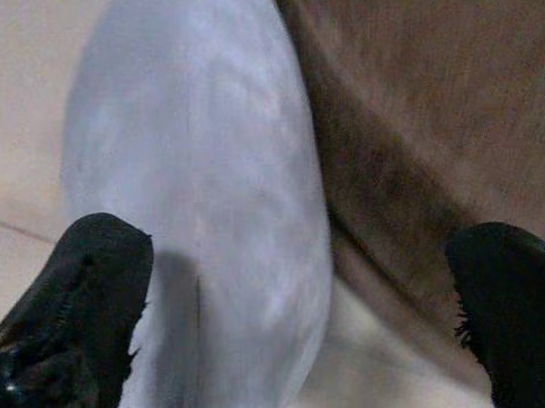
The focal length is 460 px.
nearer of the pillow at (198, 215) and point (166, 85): The pillow at (198, 215)
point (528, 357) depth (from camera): 75 mm
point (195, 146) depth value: 145 mm
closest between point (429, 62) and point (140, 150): Point (140, 150)
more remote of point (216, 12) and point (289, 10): Point (289, 10)
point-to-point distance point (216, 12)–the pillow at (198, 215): 95 mm
